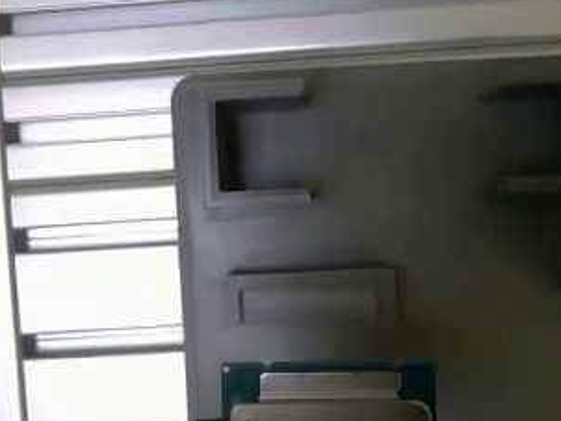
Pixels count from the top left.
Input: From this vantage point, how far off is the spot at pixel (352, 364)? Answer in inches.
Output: 5.9 inches
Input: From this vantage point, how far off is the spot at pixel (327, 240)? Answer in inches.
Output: 10.2 inches
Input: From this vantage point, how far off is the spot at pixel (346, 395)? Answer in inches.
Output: 5.6 inches
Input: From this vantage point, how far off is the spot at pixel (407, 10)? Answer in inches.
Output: 10.3 inches
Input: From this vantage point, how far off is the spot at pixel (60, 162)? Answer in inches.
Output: 10.6 inches
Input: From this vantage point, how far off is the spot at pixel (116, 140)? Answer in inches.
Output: 10.5 inches
